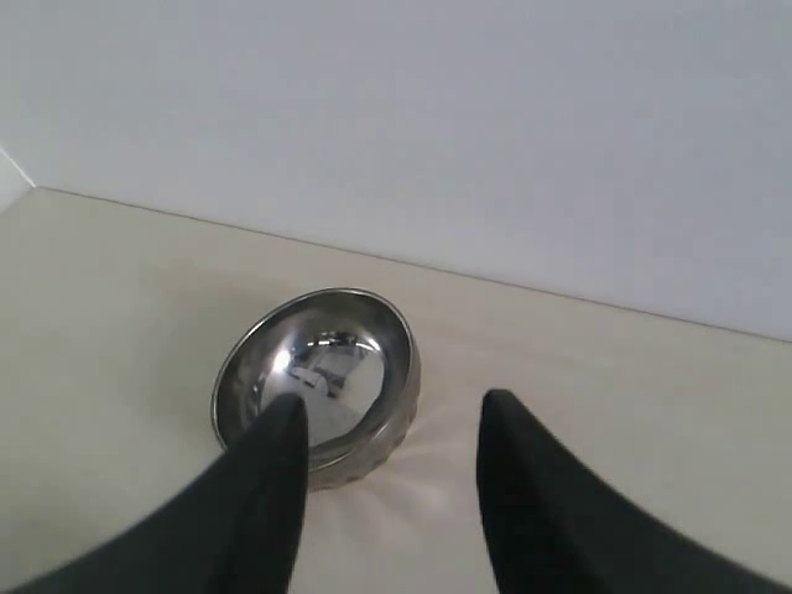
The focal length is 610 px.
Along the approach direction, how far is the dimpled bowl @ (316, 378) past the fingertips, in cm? 26.0 cm
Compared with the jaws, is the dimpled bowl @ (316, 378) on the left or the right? Left
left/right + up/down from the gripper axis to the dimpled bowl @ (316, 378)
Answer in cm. 4.9 cm left / 13.9 cm down
